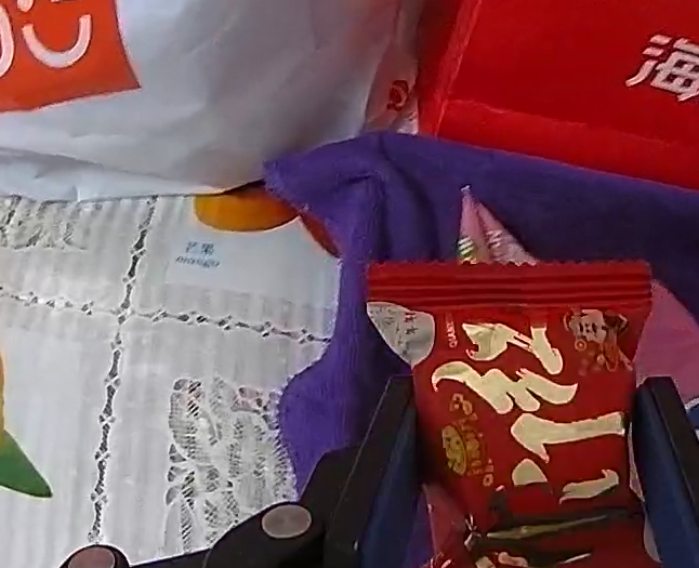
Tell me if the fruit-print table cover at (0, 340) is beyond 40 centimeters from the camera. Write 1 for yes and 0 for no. 0
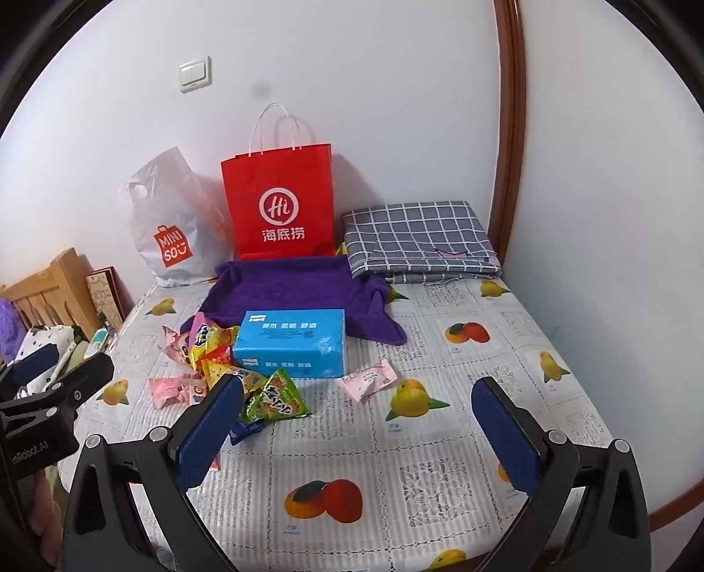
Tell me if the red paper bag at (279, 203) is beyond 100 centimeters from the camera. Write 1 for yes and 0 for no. 0
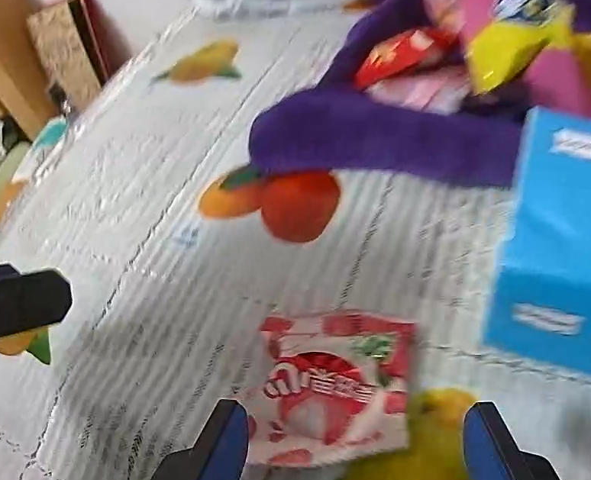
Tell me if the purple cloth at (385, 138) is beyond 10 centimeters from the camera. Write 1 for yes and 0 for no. 1
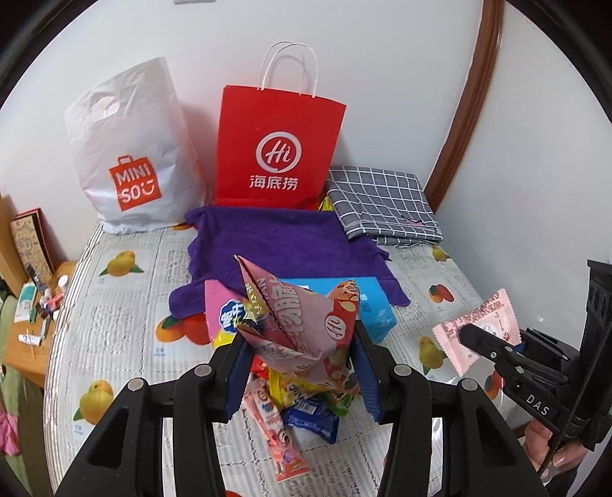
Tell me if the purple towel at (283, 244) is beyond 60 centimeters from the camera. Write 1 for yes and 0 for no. 0
